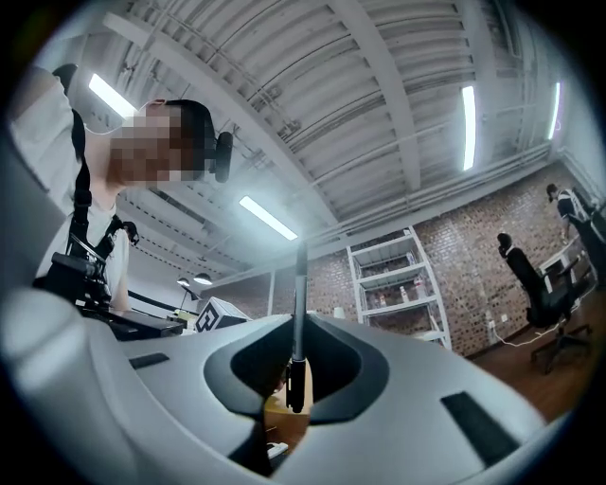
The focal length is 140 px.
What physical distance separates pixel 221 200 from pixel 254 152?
1.15 m

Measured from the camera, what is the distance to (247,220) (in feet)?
9.28

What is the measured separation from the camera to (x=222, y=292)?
440.0cm

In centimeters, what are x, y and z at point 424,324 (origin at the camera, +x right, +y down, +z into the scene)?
(164.2, 113.6, 141.7)

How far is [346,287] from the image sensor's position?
2.35 metres

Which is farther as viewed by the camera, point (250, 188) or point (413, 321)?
point (250, 188)

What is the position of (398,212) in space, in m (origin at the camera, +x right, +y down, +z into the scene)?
(1.627, -0.478, 2.166)

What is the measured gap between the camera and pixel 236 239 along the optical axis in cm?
332.5

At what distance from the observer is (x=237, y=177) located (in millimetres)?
2036

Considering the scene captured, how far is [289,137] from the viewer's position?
63.36 inches

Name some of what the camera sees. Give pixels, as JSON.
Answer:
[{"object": "pen", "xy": [298, 285]}]

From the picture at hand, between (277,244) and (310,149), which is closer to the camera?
(310,149)

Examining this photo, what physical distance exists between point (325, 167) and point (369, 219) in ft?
3.80

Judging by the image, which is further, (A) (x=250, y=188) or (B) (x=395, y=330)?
(A) (x=250, y=188)

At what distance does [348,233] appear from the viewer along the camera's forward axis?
2837 mm

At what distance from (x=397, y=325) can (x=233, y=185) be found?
10.851 ft

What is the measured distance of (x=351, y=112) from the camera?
1331 millimetres

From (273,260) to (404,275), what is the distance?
3008 millimetres
